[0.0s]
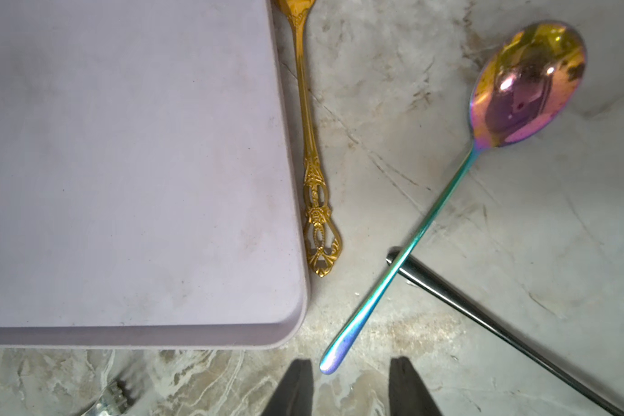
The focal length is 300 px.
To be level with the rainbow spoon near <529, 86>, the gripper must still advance 7.2 cm.
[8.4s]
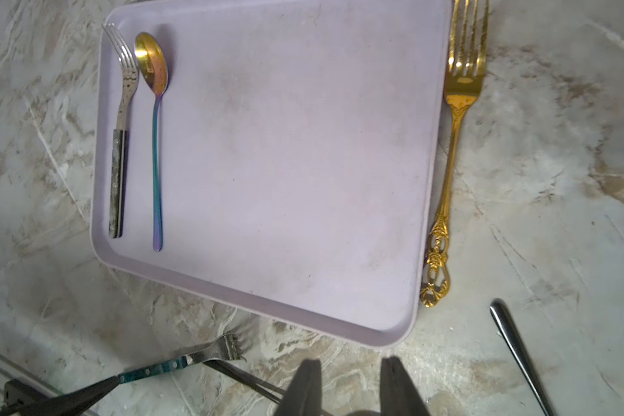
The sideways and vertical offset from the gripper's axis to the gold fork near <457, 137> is 7.5 cm to the right and 2.7 cm up.
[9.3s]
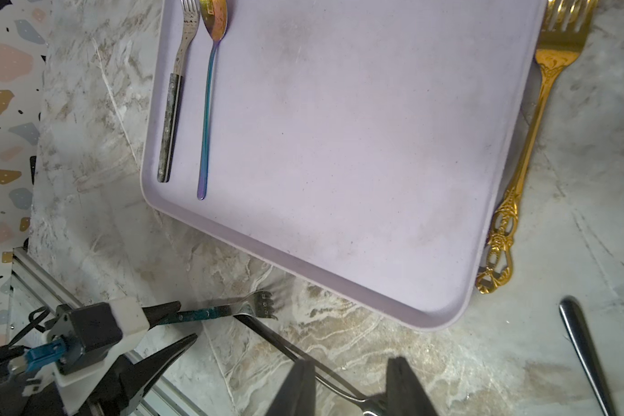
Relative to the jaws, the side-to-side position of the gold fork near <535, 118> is 11.2 cm to the right.
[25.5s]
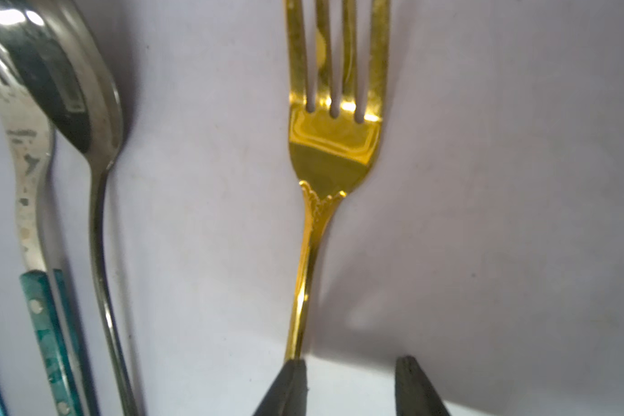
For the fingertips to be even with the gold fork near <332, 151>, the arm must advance 1.8 cm.
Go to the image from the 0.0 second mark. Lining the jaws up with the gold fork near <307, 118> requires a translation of 2.7 cm to the left and 5.0 cm up.
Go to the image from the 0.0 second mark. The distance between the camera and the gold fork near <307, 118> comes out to 17.2 cm.
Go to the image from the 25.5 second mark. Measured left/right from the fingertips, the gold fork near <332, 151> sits 0.6 cm to the left.
